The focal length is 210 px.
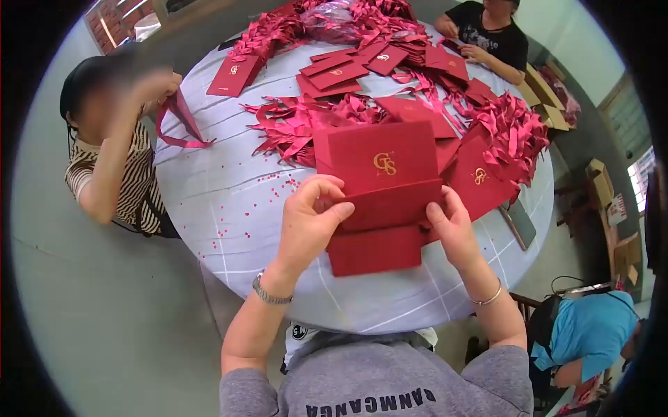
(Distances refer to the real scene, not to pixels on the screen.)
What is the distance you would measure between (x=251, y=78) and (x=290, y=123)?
0.233 meters

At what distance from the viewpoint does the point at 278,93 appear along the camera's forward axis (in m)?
0.457

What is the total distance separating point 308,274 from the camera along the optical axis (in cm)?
33.8

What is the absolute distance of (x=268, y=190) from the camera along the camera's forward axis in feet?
1.237

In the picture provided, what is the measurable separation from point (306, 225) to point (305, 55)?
59.7 cm

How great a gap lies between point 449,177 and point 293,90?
42.6cm

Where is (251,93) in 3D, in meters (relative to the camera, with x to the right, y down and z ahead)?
(-0.230, -0.336, 0.461)

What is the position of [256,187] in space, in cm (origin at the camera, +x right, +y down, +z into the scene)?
(-15.1, -5.9, 37.9)

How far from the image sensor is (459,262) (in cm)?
25.4

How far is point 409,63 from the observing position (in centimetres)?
48.1

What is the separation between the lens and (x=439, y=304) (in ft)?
1.056

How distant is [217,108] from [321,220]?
46.9 centimetres

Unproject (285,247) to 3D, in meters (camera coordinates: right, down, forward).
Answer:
(-0.059, 0.032, 0.236)

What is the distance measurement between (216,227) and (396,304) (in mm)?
349

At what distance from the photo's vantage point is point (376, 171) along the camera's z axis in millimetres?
271

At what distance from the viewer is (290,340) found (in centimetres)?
44.9

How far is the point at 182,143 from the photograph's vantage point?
0.410 m

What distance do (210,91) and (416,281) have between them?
28.45 inches
